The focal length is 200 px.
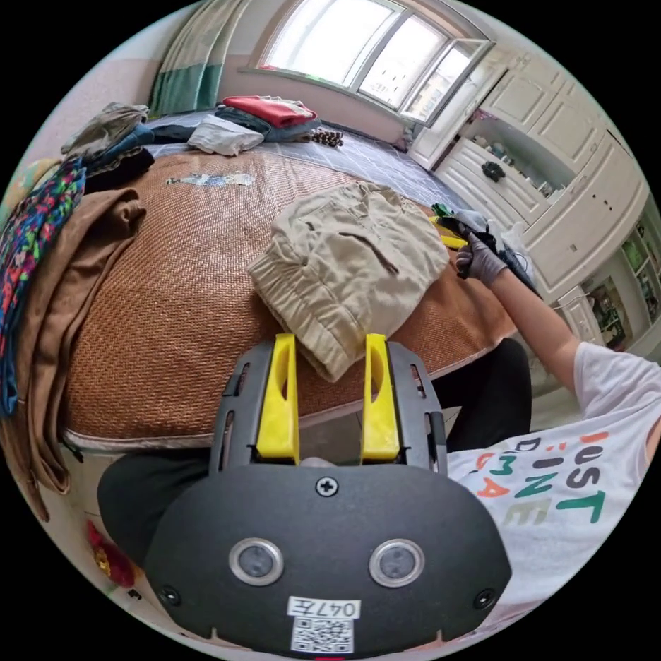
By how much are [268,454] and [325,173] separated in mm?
770

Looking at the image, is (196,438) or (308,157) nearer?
(196,438)

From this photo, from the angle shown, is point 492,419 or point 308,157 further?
point 308,157

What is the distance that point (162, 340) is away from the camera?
6.27 inches

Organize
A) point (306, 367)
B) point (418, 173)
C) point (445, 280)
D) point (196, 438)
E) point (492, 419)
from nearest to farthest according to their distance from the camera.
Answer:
point (196, 438) → point (306, 367) → point (492, 419) → point (445, 280) → point (418, 173)

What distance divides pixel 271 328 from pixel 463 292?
1.835 ft

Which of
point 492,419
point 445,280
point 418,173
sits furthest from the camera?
point 418,173

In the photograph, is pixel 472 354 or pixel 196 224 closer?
pixel 196 224

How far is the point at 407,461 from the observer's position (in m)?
0.06

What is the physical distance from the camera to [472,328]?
17.29 inches

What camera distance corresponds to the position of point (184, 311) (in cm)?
18.0

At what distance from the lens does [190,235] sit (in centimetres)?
22.6

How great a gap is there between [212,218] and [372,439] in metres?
0.36

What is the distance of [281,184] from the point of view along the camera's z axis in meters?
0.40

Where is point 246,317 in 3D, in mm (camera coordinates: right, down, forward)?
(-94, -15, 209)

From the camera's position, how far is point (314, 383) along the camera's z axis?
219 millimetres

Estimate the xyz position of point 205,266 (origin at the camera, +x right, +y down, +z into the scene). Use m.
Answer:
(-0.159, -0.082, 0.216)

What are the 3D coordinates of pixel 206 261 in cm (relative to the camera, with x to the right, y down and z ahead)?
(-16.2, -9.1, 22.1)

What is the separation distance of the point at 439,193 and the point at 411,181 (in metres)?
0.44

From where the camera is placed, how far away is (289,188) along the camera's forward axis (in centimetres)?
40.4

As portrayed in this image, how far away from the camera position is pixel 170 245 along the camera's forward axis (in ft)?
0.67

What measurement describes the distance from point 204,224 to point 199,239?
4.1 cm

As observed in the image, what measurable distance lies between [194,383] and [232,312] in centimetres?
8.6
